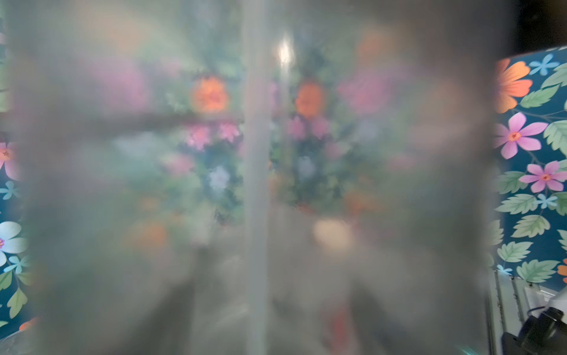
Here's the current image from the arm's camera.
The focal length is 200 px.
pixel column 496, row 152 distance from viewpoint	502 mm.
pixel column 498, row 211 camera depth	517 mm.
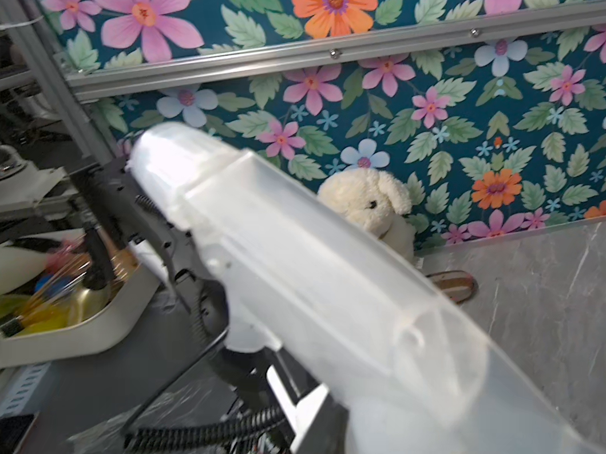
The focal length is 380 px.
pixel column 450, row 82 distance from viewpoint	571 mm.
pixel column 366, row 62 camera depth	567 mm.
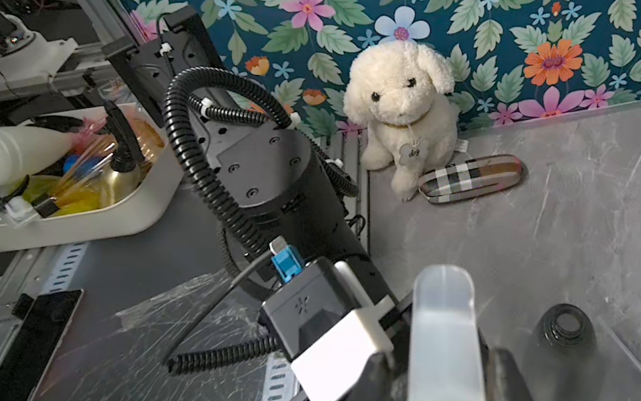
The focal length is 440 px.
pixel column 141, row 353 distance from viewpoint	701 mm.
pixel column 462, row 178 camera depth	648 mm.
